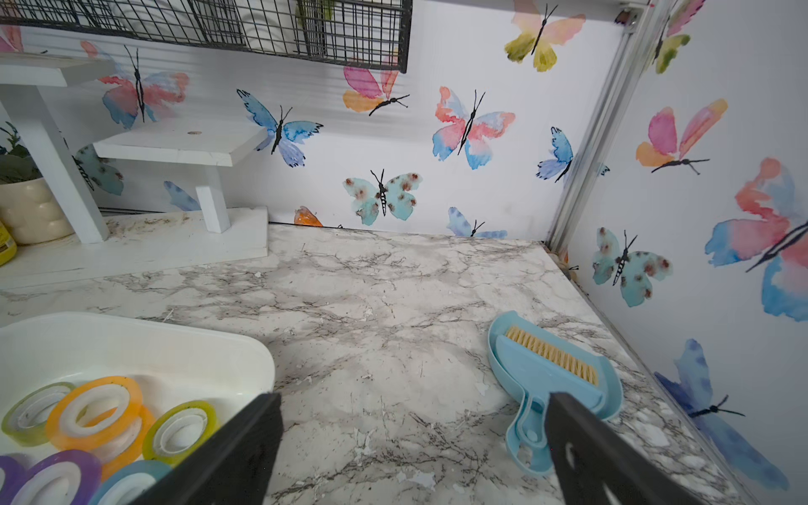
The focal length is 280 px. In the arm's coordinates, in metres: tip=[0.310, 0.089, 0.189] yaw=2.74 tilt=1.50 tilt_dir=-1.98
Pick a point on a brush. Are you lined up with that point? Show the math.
Brush: pixel (551, 371)
Where the gripper would land if lowered straight down: below the image
Gap right in the image ≈ 0.175 m
Gap up in the image ≈ 0.149 m
Image right, in the arm's axes = (cos(yaw), sin(yaw)) = (cos(2.74), sin(2.74)) = (-0.920, 0.391)
Image up, in the arm's axes = (-sin(yaw), cos(yaw)) = (-0.391, -0.920)
Move = gap right × image right + gap up × image up = 0.175 × (-0.920, 0.391) + 0.149 × (-0.391, -0.920) = (-0.219, -0.069) m
Target = tip + move = (0.310, 0.089) + (-0.219, -0.069) = (0.091, 0.020) m
Distance to move = √((-0.219)² + (-0.069)²) = 0.230 m
Lined up (within 0.02 m)? 0.230 ≥ 0.02, so no
